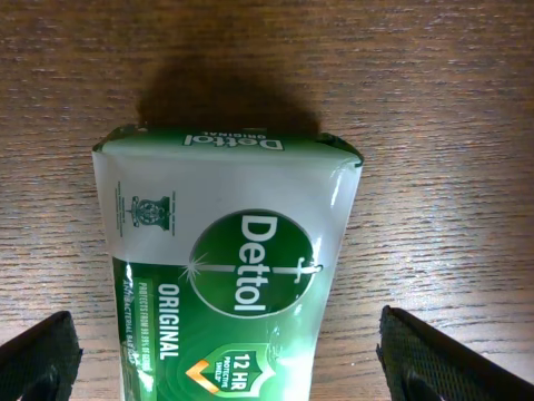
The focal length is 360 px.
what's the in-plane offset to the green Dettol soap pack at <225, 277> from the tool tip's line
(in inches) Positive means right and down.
[0.0, -0.9]
